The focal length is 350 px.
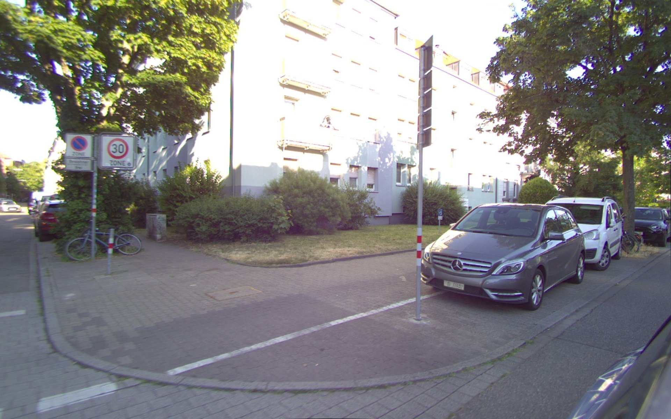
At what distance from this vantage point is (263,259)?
27.7 ft

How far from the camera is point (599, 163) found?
29.6 m

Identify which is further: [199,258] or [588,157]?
[588,157]

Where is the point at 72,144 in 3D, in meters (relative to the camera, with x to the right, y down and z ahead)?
(-6.66, -1.50, 8.94)

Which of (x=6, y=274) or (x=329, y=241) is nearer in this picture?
(x=6, y=274)

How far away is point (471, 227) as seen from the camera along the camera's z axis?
629 cm

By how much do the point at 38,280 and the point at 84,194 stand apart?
3.63 metres

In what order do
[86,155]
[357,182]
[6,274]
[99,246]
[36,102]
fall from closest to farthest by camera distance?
[6,274]
[86,155]
[99,246]
[36,102]
[357,182]

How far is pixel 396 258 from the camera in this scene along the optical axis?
9.29 metres

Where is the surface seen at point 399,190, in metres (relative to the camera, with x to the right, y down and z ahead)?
(4.30, -0.89, 21.79)

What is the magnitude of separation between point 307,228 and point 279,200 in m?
1.52

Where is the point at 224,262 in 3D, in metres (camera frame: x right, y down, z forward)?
(-2.52, 1.30, 8.21)

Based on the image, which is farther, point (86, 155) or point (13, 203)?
point (13, 203)

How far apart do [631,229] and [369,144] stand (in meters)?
11.8

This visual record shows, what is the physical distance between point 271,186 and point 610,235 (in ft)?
35.3

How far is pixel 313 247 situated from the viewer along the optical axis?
10.3m

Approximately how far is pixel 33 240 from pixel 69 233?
6.01 m

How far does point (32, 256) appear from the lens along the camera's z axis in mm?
9800

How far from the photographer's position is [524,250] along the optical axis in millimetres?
5112

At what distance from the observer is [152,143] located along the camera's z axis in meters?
25.2

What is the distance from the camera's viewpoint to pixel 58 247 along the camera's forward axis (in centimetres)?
998

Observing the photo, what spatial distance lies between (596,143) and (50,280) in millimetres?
13955

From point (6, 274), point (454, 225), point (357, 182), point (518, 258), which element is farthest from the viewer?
point (357, 182)
